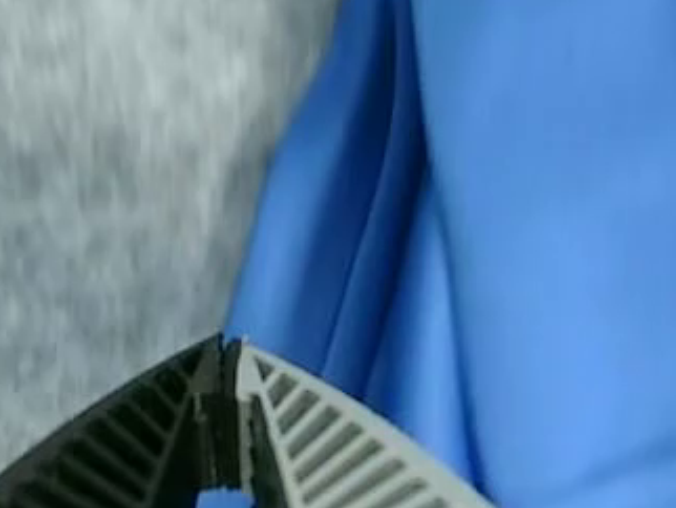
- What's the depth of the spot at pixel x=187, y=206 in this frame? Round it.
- 13 cm.
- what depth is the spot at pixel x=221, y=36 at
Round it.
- 13 cm.
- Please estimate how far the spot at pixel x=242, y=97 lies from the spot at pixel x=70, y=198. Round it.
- 3 cm.
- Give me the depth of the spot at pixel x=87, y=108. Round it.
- 13 cm.
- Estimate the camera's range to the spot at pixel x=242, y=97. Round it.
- 13 cm.
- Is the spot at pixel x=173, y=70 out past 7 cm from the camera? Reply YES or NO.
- YES.
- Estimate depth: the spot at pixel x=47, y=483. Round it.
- 10 cm.
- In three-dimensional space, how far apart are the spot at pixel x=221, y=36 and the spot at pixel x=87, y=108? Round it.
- 2 cm.
